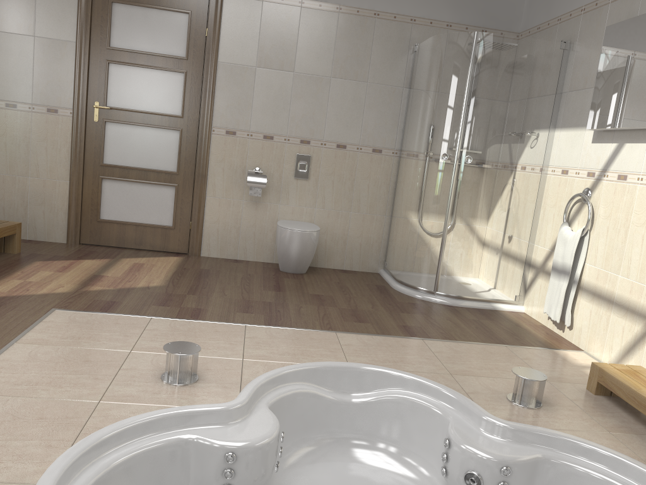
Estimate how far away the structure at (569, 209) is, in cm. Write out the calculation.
Endpoints: (589, 188), (585, 232)
Real span ~ 28.0 cm
Apparent span = sqrt((589 - 585)**2 + (232 - 188)**2) = 44 px
Focal length ~ 560 px
Depth = focal length * real span / apparent span = 560 * 28.0 / 44 = 356.4 cm
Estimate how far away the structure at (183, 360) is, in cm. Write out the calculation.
Endpoints: (181, 340), (181, 385)
Real span ~ 18.0 cm
Apparent span = 385 - 340 = 45 px
Depth = focal length * real span / apparent span = 560 * 18.0 / 45 = 224.0 cm
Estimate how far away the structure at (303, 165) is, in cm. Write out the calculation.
Endpoints: (304, 154), (301, 178)
Real span ~ 20.1 cm
Apparent span = sqrt((304 - 301)**2 + (178 - 154)**2) = 24 px
Depth = focal length * real span / apparent span = 560 * 20.1 / 24 = 469.0 cm
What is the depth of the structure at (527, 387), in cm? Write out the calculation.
Endpoints: (530, 368), (522, 406)
Real span ~ 17.4 cm
Apparent span = sqrt((530 - 522)**2 + (406 - 368)**2) = 39 px
Depth = focal length * real span / apparent span = 560 * 17.4 / 39 = 249.8 cm
